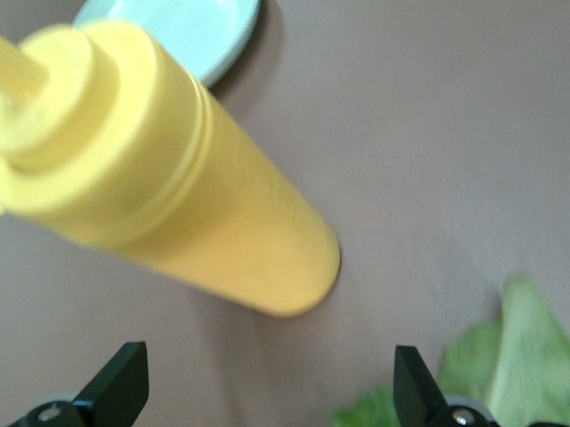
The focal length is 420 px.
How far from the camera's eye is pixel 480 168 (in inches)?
9.01

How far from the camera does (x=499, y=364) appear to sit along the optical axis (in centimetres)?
17.0

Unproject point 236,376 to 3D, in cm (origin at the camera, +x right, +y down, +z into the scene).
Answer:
(-2.8, 9.3, 24.2)

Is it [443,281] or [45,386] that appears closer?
[443,281]

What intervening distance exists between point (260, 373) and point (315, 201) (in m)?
0.106

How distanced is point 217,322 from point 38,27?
42.7 centimetres

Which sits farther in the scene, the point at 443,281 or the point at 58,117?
the point at 443,281

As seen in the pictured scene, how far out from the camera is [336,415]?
0.676 ft

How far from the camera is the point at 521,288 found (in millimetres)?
177

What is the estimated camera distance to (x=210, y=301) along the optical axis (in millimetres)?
266

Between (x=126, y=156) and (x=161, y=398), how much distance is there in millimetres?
201

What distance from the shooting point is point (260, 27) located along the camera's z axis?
339mm

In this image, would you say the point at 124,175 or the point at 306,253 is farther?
the point at 306,253

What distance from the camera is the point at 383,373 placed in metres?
0.212

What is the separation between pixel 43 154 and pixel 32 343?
264 millimetres

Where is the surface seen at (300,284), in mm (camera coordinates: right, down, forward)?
(8, 35, 209)

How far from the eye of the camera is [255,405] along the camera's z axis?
0.231 m

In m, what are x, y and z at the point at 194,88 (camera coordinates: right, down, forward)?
(-0.025, -0.035, 0.118)

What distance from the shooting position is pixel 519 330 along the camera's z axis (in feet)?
0.557

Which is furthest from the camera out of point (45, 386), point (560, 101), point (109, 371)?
point (45, 386)

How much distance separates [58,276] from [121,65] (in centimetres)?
26.5

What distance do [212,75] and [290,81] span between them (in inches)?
2.32

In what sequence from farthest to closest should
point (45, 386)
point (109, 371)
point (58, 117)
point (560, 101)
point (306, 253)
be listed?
point (45, 386), point (560, 101), point (306, 253), point (109, 371), point (58, 117)
